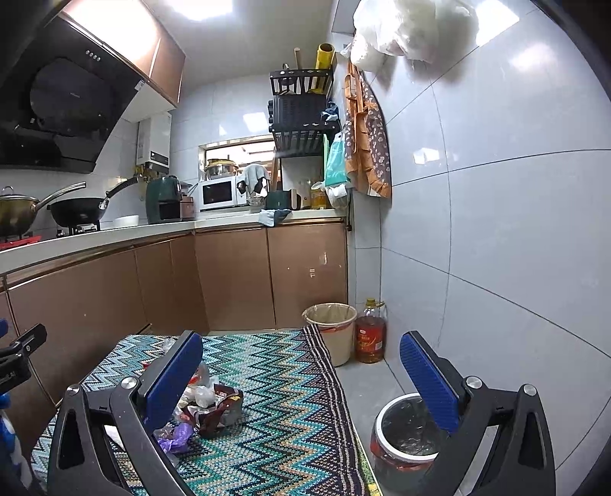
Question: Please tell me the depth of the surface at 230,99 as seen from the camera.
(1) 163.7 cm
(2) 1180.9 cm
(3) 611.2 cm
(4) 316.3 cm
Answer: 1

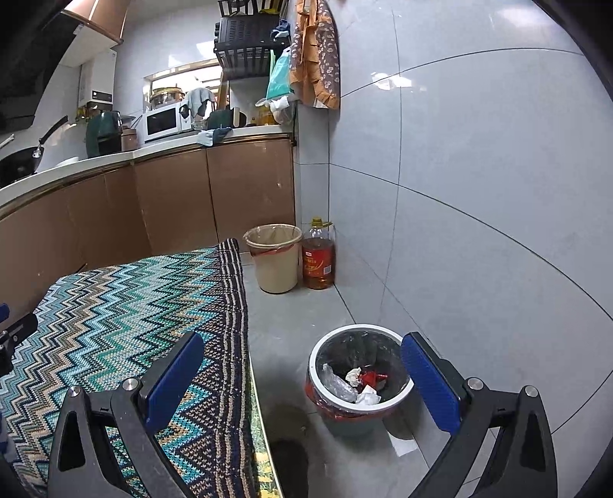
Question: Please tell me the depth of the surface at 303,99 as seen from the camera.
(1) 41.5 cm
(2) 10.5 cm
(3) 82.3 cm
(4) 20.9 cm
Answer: 3

